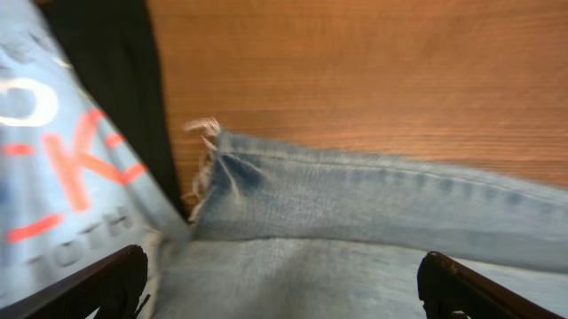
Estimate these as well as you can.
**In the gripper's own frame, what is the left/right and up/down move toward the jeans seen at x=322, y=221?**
right: 27 millimeters / down: 54 millimeters

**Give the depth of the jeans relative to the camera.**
199 millimeters

